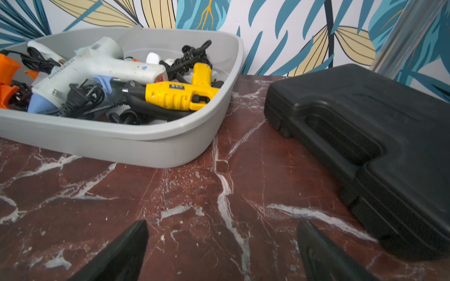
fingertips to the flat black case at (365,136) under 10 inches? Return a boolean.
True
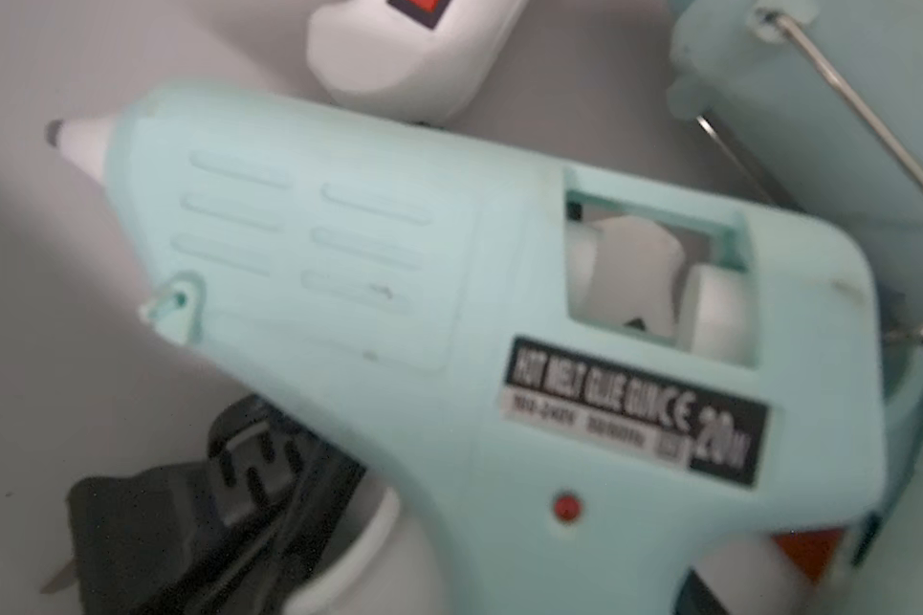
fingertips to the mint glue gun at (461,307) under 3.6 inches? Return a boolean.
True
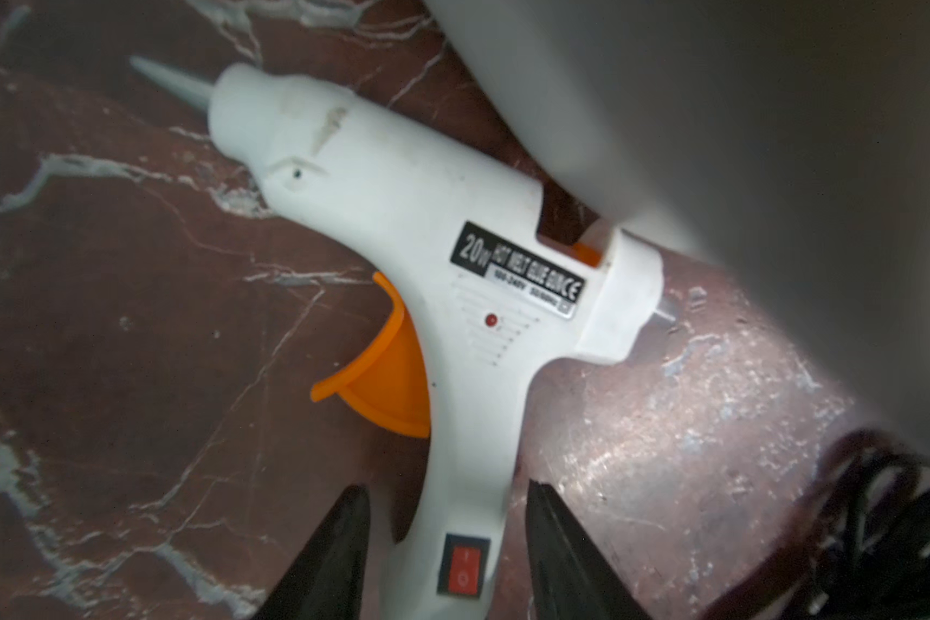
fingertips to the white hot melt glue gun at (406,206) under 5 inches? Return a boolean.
True
